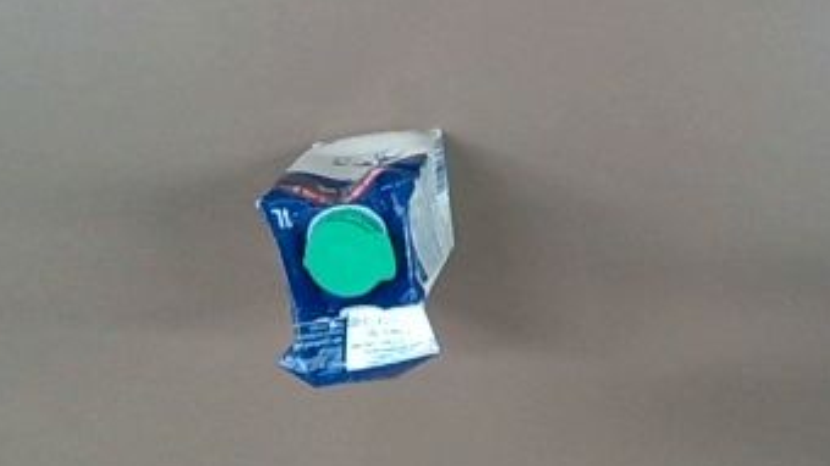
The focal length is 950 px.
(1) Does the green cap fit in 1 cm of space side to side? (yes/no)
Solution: no
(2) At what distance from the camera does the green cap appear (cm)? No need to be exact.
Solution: 35 cm
